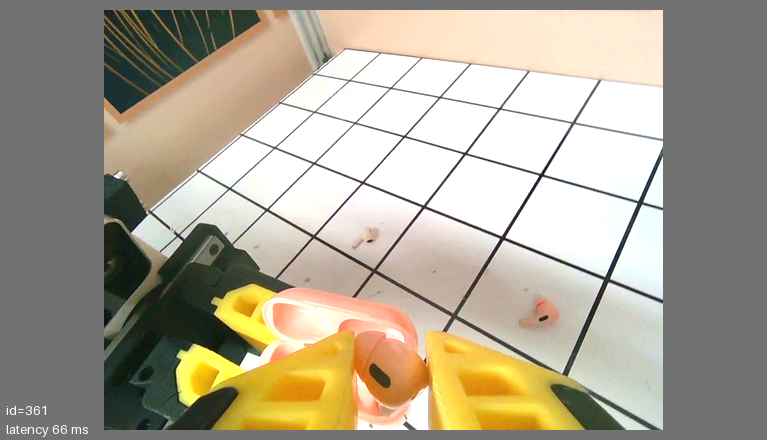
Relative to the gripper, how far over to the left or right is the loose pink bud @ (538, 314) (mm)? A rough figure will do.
Something like 136 mm right.
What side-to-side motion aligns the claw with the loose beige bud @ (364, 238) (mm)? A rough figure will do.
25 mm left.
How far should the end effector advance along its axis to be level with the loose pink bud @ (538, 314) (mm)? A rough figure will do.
Roughly 171 mm ahead of the tips.
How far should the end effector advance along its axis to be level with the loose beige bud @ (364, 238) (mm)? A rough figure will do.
289 mm ahead.
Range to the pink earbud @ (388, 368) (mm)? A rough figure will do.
About 88 mm.
